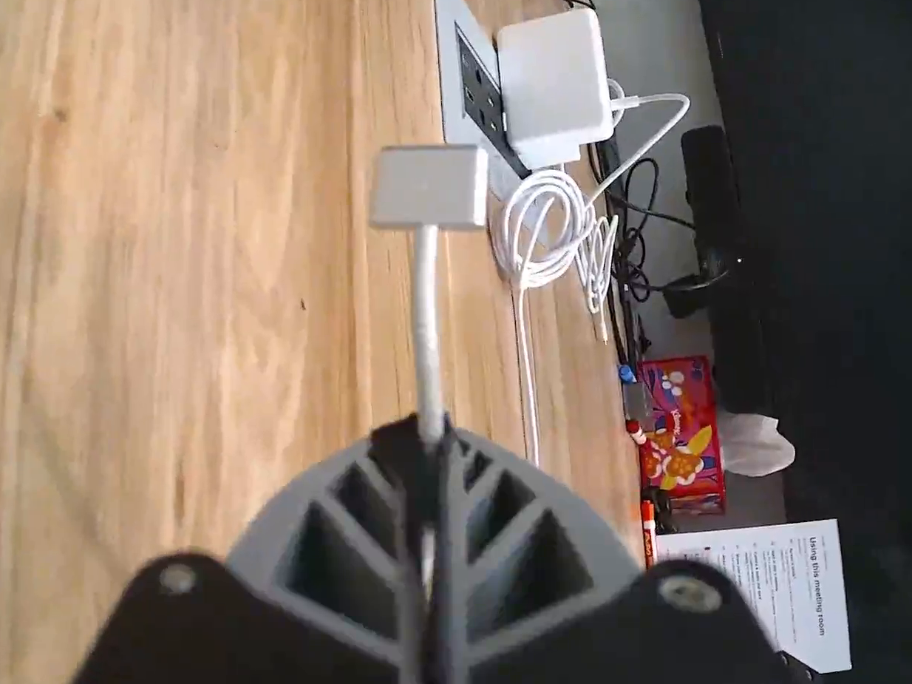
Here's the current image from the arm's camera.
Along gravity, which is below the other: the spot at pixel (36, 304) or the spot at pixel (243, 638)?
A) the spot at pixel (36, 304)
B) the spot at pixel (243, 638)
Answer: A
